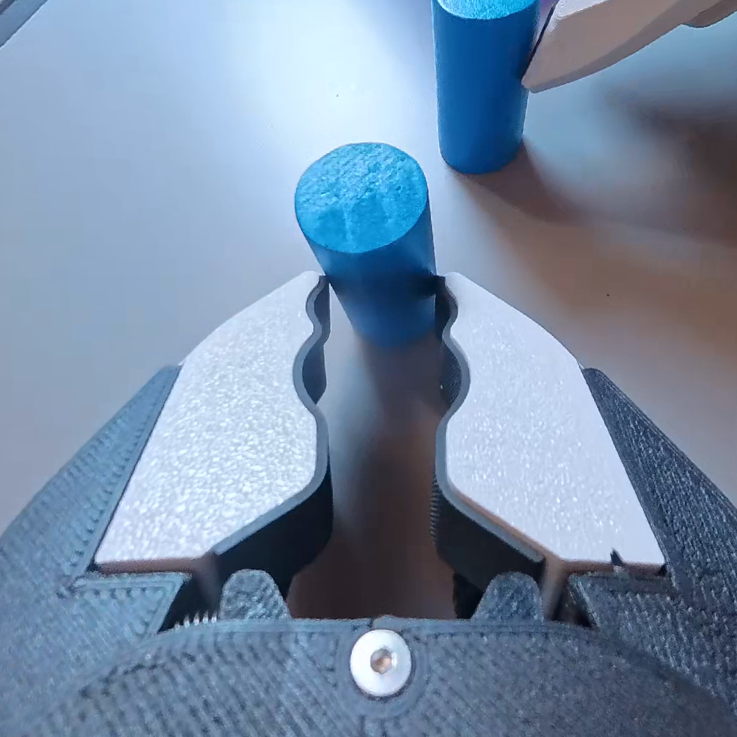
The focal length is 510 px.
(1) Determine the distance from the surface at (143, 102) to the tabletop at (106, 167).
Solution: 35 mm
(2) How far is the tabletop at (106, 167) from me, looking through this camera?
Solution: 206 mm
(3) What's the camera's distance to the surface at (499, 526)?
Solution: 69 mm
(4) Depth to the surface at (412, 216), please.
Solution: 103 mm
(5) For this image, determine the depth of the surface at (83, 224).
Solution: 199 mm
